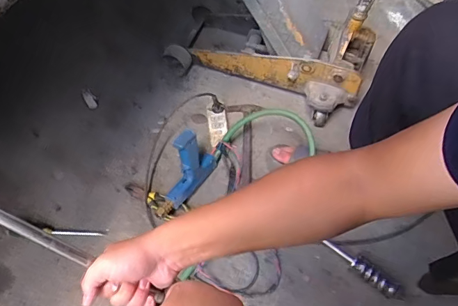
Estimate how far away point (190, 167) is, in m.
0.918
